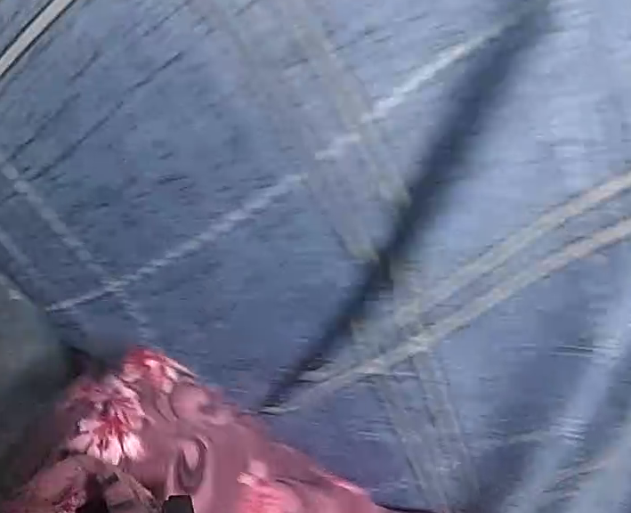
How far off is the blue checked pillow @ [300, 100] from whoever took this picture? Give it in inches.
Maybe 5.1 inches.

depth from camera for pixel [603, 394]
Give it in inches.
8.2 inches.

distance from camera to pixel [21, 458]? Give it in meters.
The camera is 0.109 meters from pixel [21, 458].

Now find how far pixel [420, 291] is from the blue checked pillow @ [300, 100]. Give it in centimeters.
Around 6.8 centimeters.

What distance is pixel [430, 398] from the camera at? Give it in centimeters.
Roughly 18.9 centimeters from the viewpoint.

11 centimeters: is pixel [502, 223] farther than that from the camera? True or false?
True

